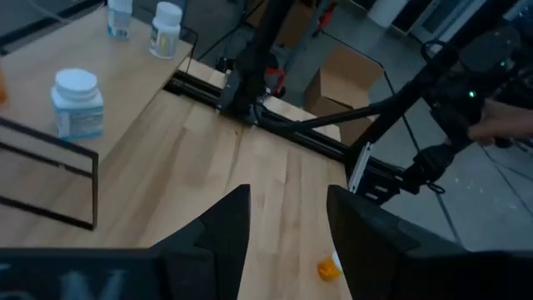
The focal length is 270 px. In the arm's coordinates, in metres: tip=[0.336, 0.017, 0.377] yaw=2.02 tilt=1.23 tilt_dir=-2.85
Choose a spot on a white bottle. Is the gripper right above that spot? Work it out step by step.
White bottle: at (77, 96)
Spot straight below the gripper: below the picture
Error right in the picture ≈ -0.180 m
Error up in the picture ≈ 0.198 m
Picture right, in the arm's axes = (cos(yaw), sin(yaw)) = (cos(2.02), sin(2.02)) = (-0.434, 0.901)
Picture up, in the arm's axes = (-sin(yaw), cos(yaw)) = (-0.901, -0.434)
Move = error right · picture right + error up · picture up = -0.180 · (-0.434, 0.901) + 0.198 · (-0.901, -0.434) = (-0.100, -0.248) m
Target = tip + move = (0.336, 0.017) + (-0.100, -0.248) = (0.236, -0.231) m
Distance to move = √((-0.100)² + (-0.248)²) = 0.267 m
Lined up (within 0.02 m)? 0.267 ≥ 0.02, so no
